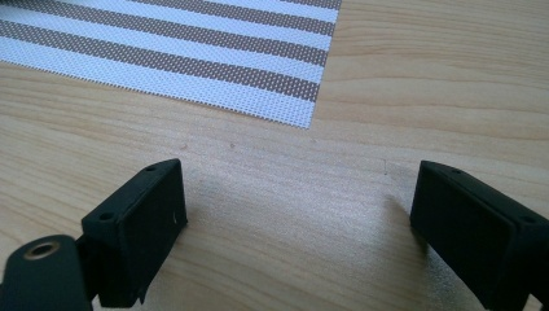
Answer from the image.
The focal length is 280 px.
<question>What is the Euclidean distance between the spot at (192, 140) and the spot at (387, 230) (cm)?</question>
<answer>8.3 cm.</answer>
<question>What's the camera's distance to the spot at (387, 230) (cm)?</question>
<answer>9.9 cm.</answer>
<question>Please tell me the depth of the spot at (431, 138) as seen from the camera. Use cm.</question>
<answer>11.8 cm.</answer>
